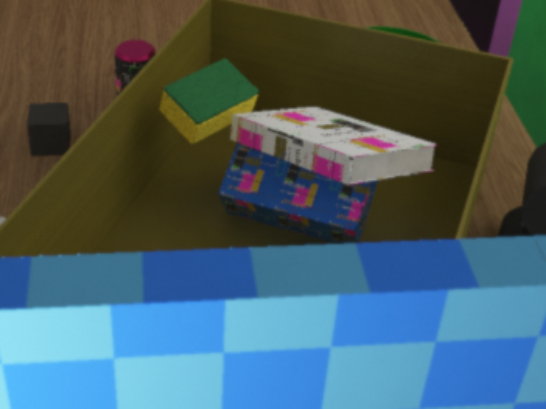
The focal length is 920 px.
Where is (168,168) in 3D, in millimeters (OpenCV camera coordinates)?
(-137, -47, 1195)

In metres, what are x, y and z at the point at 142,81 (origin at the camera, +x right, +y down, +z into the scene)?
(-0.153, -0.143, 1.064)

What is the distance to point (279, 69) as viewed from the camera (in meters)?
1.25

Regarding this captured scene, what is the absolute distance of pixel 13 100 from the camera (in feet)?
4.27

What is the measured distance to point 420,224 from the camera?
1138 millimetres

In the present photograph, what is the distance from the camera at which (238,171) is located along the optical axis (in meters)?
1.08

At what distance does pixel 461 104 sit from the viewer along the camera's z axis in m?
1.19

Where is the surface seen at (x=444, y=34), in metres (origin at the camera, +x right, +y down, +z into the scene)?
(0.280, -0.278, 1.521)

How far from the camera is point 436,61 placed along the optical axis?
1.16 metres

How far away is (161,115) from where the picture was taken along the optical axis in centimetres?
115.0

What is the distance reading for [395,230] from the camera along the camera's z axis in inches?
44.33

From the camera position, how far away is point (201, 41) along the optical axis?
1222 mm
